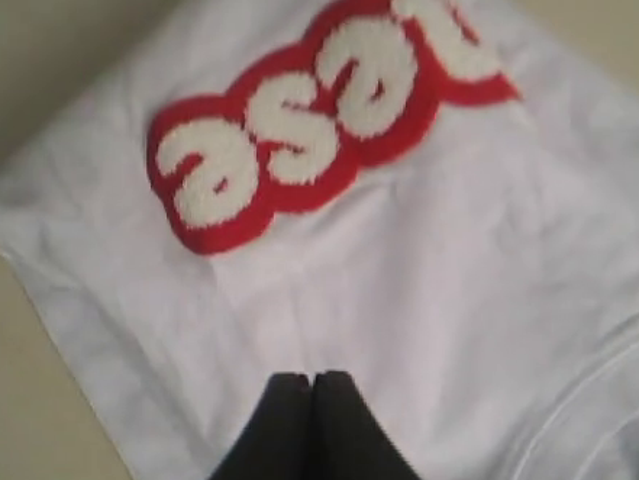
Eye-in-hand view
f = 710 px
Depth of the red logo at pixel (309,103) from the viewer, in inches?
11.8
Distance between the point at (380,180) and the white T-shirt at pixel (454,284) please
(in inches)
2.0
For the white T-shirt at pixel (454,284) and the point at (336,393), which is farther from the camera?
white T-shirt at pixel (454,284)
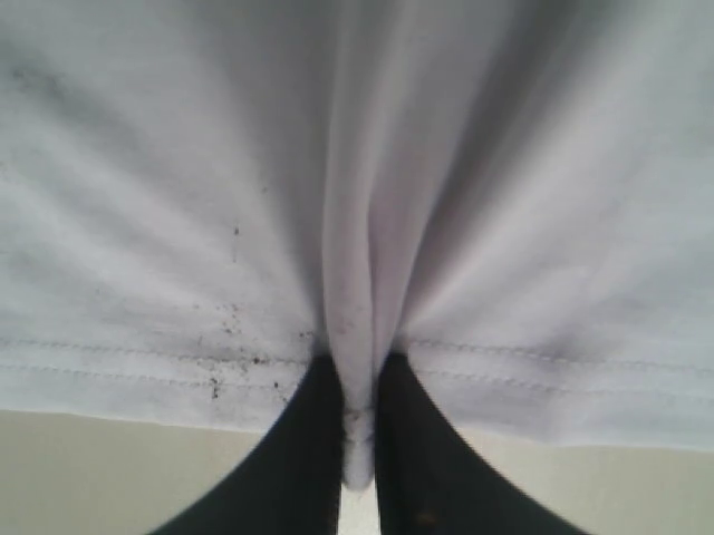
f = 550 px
Depth of the white T-shirt at pixel (169,167) from the viewer, in inches?
3.8
Distance between the white T-shirt at pixel (169,167) and the point at (611,71) please
(in inches)
2.9
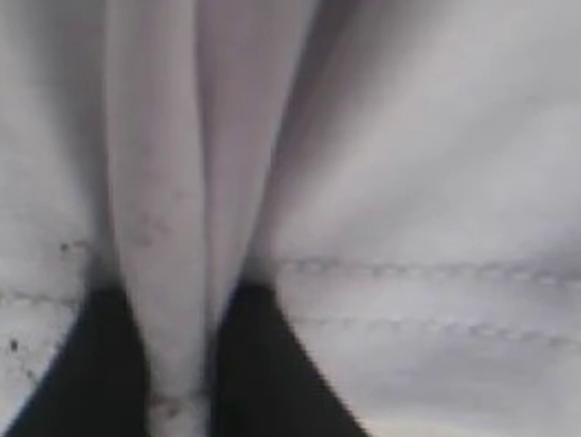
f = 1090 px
Depth of the point at (555,16) from the viewer, in inches?
4.0
Distance between the point at (335,331) and the point at (526,322) please
(in inches)
0.8
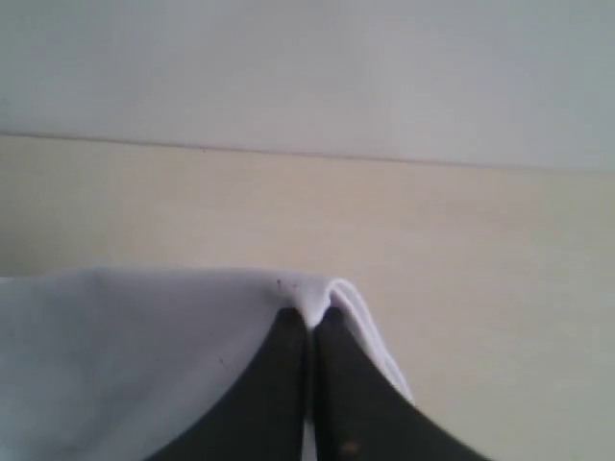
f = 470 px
Depth of the point at (233,237) from the viewer, in inches?
13.2
Distance between the point at (238,243) and the point at (233,237) please
(in inches)
0.3
